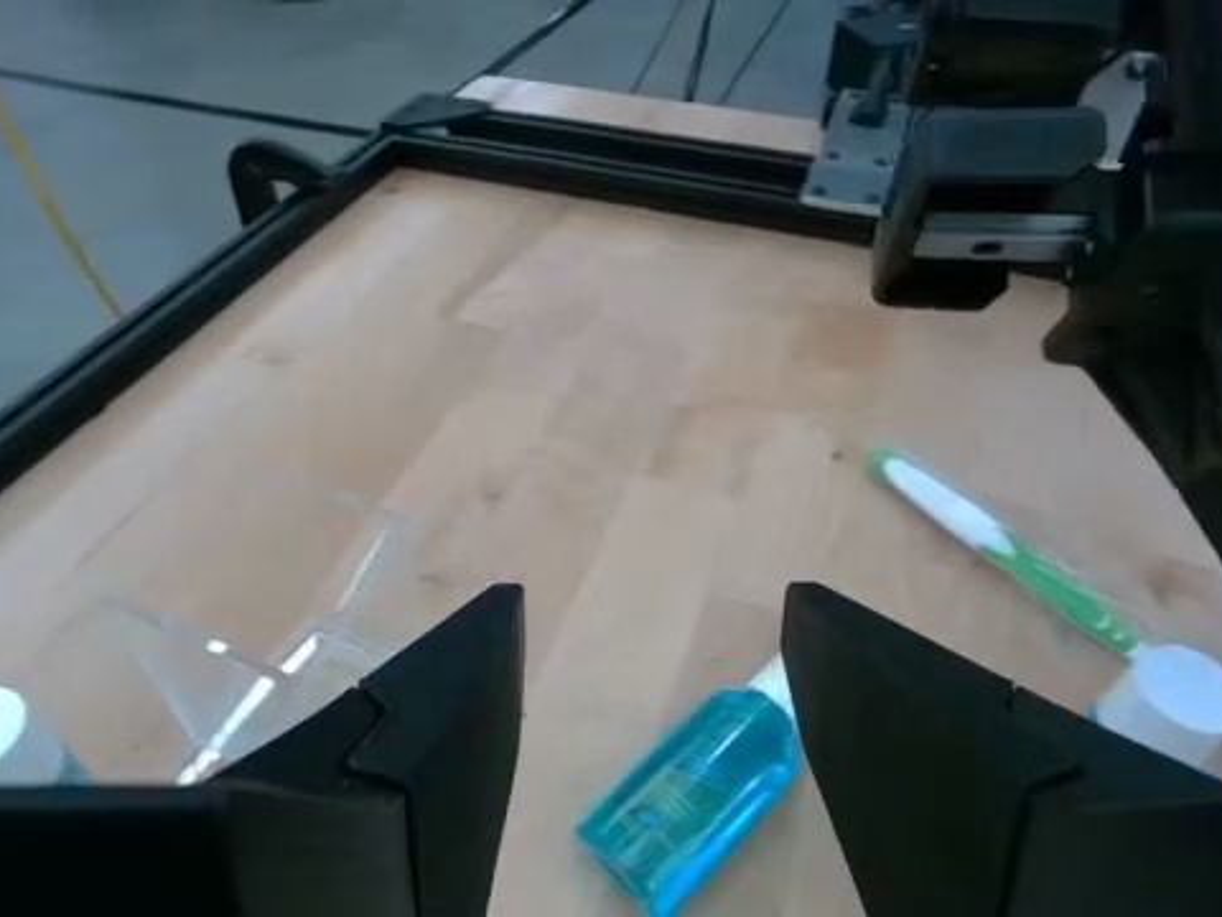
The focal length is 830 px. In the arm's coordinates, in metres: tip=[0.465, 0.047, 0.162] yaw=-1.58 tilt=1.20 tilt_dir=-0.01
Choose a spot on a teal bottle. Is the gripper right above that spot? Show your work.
Teal bottle: pixel (678, 813)
Spot straight below the gripper: below the picture
Gap right in the picture ~ 0.020 m
Gap up in the picture ~ 0.041 m
Picture right, in the arm's axes = (cos(yaw), sin(yaw)) = (cos(-1.58), sin(-1.58)) = (-0.009, -1.000)
Picture up, in the arm's axes = (-sin(yaw), cos(yaw)) = (1.000, -0.009)
Move = gap right * picture right + gap up * picture up = 0.020 * (-0.009, -1.000) + 0.041 * (1.000, -0.009) = (0.041, -0.020) m
Goal = tip + move = (0.465, 0.047) + (0.041, -0.020) = (0.506, 0.027) m
Length of the move = sqrt(0.041**2 + (-0.020)**2) = 0.046 m
Lined up (within 0.02 m)? 0.046 >= 0.02, so no
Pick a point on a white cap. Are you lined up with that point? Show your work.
White cap: pixel (1174, 701)
Spot straight below the gripper: below the picture
Gap right in the picture ~ 0.121 m
Gap up in the picture ~ 0.031 m
Picture right, in the arm's axes = (cos(yaw), sin(yaw)) = (cos(-1.58), sin(-1.58)) = (-0.009, -1.000)
Picture up, in the arm's axes = (-sin(yaw), cos(yaw)) = (1.000, -0.009)
Move = gap right * picture right + gap up * picture up = 0.121 * (-0.009, -1.000) + 0.031 * (1.000, -0.009) = (0.030, -0.121) m
Goal = tip + move = (0.465, 0.047) + (0.030, -0.121) = (0.495, -0.074) m
Length of the move = sqrt(0.030**2 + (-0.121)**2) = 0.125 m
Lined up (within 0.02 m)? 0.125 >= 0.02, so no
